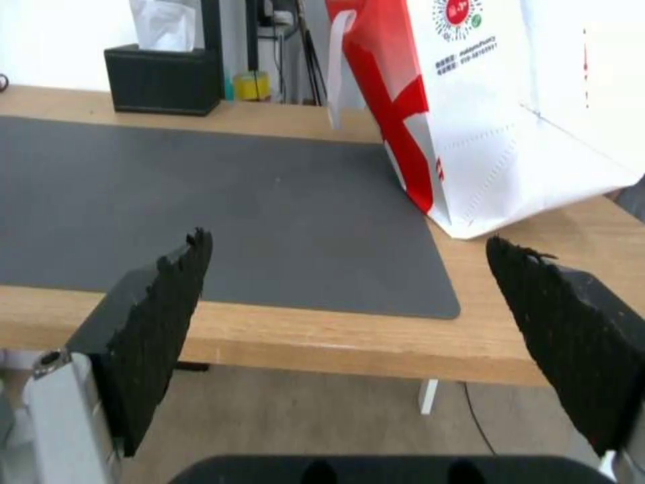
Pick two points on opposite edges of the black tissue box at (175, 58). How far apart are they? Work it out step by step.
Real size ≈ 23.8 cm
Edge pixels: (106, 63), (221, 56)
Size in the image = √((221 - 106)² + (63 - 56)²) = 115 px
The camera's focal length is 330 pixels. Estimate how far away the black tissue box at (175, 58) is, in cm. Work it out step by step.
Depth = focal length × real size / size in the image = 330 × 23.8 / 115 = 68.3 cm
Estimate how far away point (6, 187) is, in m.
0.432
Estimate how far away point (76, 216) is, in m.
0.390
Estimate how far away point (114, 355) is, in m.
0.071
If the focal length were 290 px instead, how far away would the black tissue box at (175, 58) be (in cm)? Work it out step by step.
Depth = focal length × real size / size in the image = 290 × 23.8 / 115 = 60.0 cm
